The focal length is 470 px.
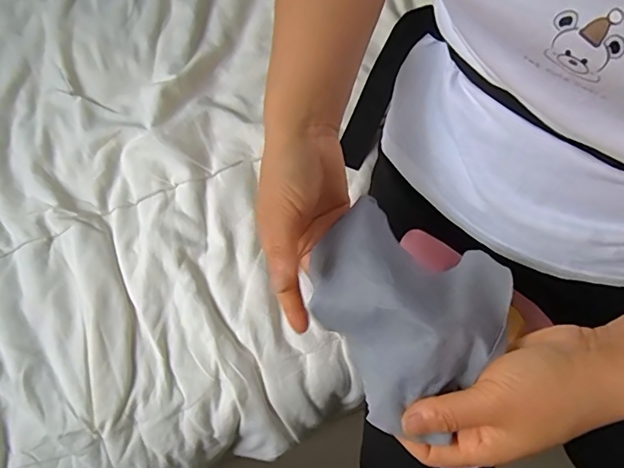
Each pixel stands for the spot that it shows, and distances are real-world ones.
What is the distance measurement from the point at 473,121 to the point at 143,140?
0.362 m

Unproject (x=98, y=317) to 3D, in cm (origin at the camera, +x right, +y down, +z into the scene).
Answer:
(-22.0, 8.7, 48.8)

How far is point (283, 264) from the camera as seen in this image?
0.975 feet

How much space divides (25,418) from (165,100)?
35.9 centimetres

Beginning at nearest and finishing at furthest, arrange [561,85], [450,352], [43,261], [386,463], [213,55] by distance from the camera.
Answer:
[561,85] < [450,352] < [386,463] < [43,261] < [213,55]

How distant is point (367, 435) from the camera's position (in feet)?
1.620

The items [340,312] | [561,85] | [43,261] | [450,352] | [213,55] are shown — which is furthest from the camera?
[213,55]

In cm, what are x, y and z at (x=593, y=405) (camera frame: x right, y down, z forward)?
(13.8, 8.4, 23.2)

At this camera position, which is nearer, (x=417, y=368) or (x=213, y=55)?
(x=417, y=368)

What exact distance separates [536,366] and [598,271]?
0.129 meters

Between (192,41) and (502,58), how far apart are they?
1.373ft

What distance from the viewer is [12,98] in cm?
56.6

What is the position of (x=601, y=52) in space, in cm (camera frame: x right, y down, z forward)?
(12.5, -7.9, 20.4)

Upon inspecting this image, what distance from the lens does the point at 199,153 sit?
0.532 meters

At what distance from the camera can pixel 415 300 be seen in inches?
11.01

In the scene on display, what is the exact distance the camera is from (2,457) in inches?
18.18

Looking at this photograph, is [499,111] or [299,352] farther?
[299,352]

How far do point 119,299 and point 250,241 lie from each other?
150 millimetres

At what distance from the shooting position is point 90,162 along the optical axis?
534mm

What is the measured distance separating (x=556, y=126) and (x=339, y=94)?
5.50 inches

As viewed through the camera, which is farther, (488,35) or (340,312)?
(340,312)

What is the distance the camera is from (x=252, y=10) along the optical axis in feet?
1.923

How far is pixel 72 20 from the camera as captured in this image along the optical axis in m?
0.586
